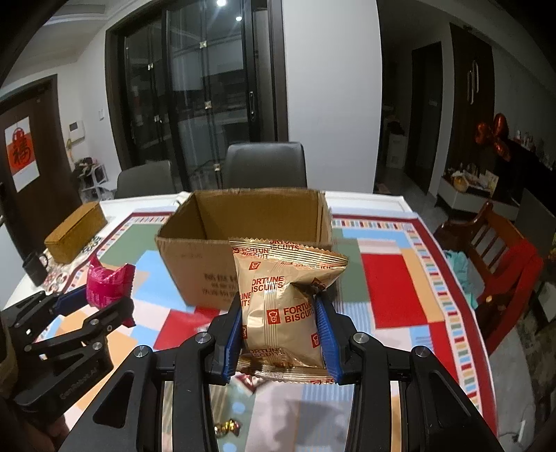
[request] Which would the camera see as farther away: the spot at pixel (x=336, y=271) or the pink packet @ (x=108, y=285)?
[reply] pink packet @ (x=108, y=285)
[request] What's the camera depth reading for the spot at pixel (x=126, y=191) (cm)? Number only.
[reply] 84.1
[request] How far away from the viewer does the spot at pixel (x=405, y=228) sit (cm)? Number only.
[reply] 50.3
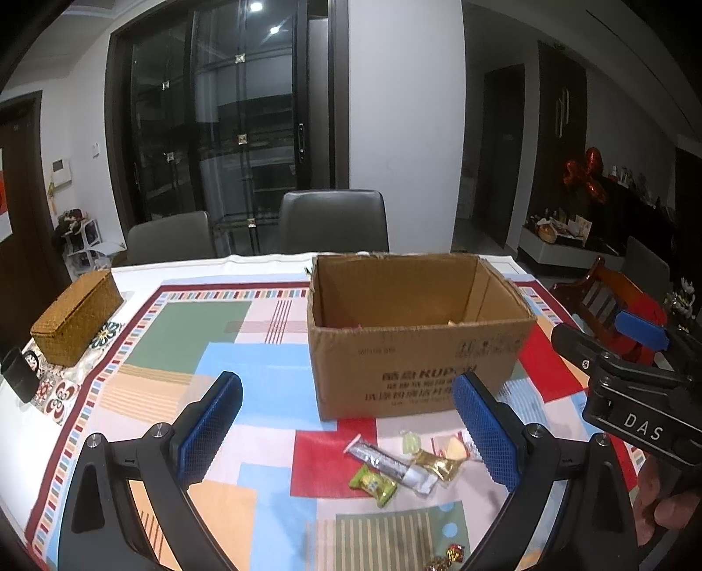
[request] Which would the camera see as farther away: the spot at pixel (x=395, y=137) or the silver bar @ (x=388, y=464)?
[reply] spot at pixel (x=395, y=137)
[request] What's the camera depth reading for the open cardboard box @ (x=417, y=347) (cm)? Number only.
[reply] 23.2
[request] How far away from the viewer does the gold packet @ (x=439, y=464) sit (cm)? Number only.
[reply] 24.3
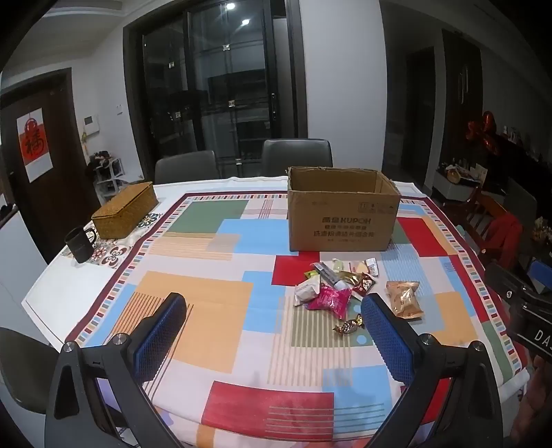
[request] Which would the camera see as farther away: the gold twisted candy @ (x=348, y=326) or the woven lidded basket @ (x=124, y=210)?
[reply] woven lidded basket
[request] What's the camera depth reading for the patterned tablecloth @ (x=206, y=310) (cm)? Number only.
[reply] 36.0
[request] How far away from the viewer does the tan packet @ (x=403, y=299) sit (cm)? Number only.
[reply] 30.3
